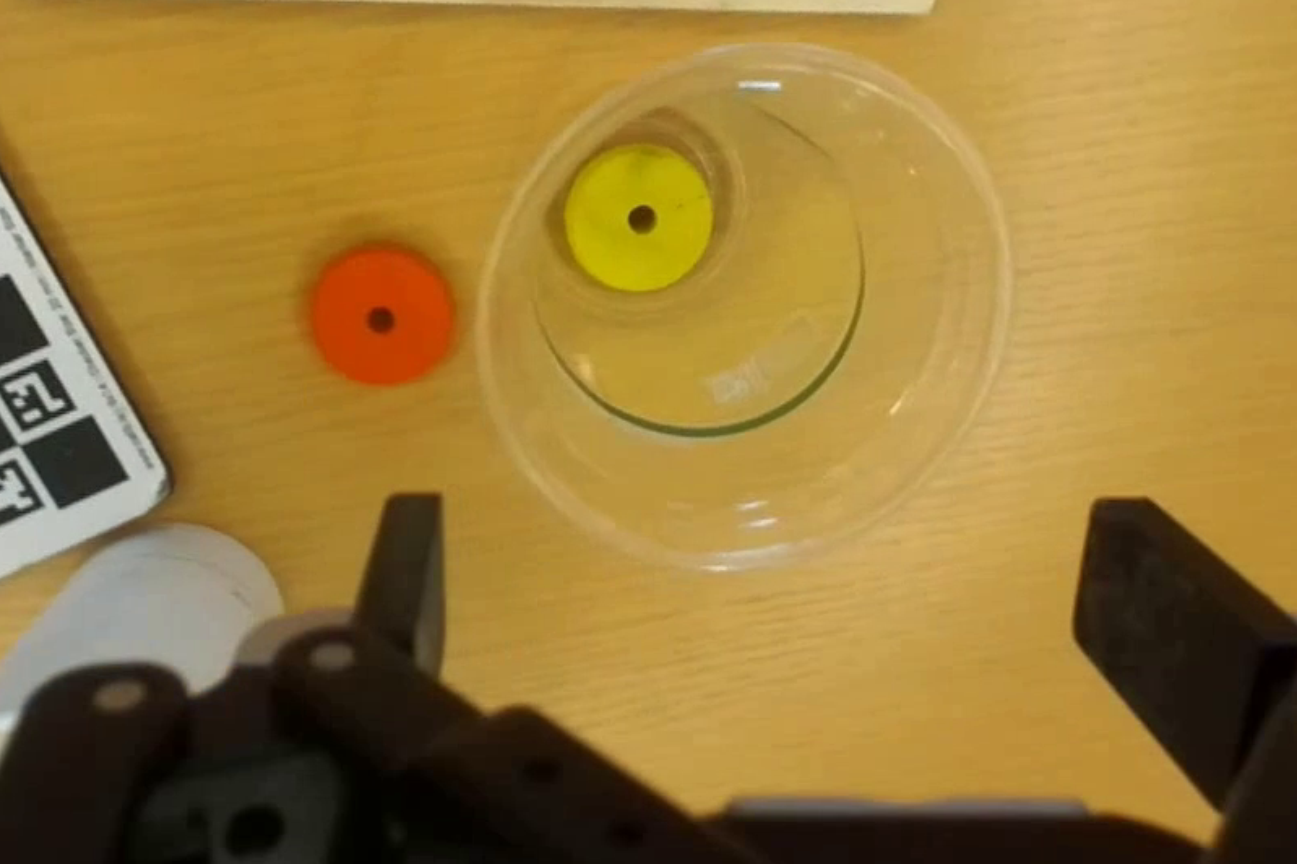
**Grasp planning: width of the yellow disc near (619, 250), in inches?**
~1.5 inches.

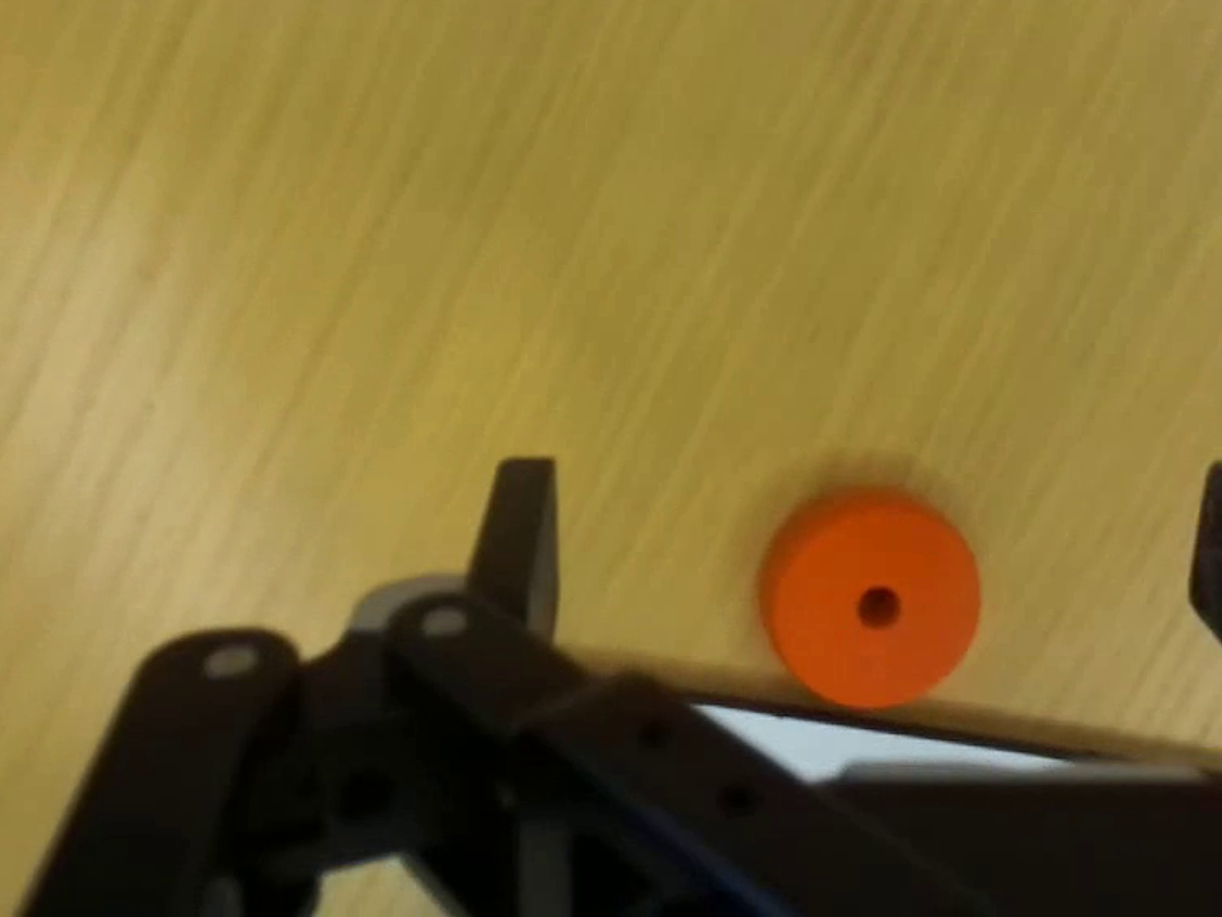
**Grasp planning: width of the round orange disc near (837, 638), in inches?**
~1.5 inches.

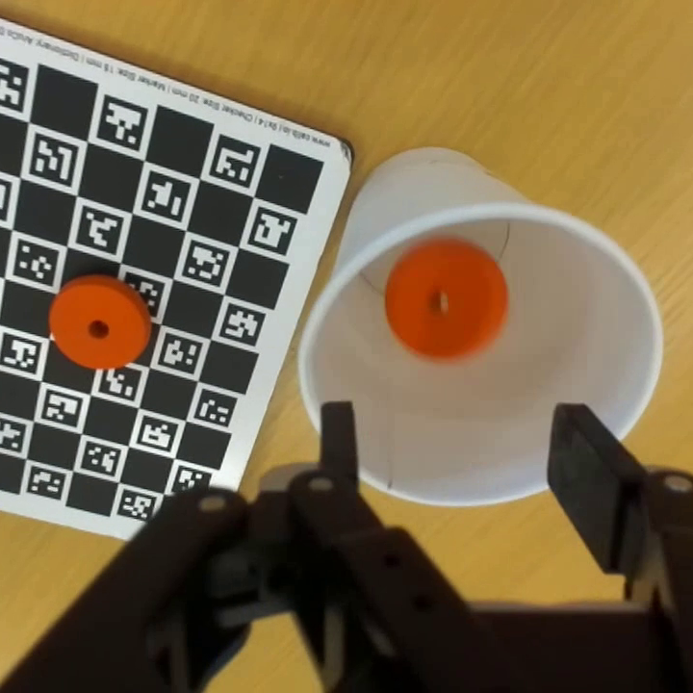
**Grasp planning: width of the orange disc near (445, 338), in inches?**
~1.5 inches.

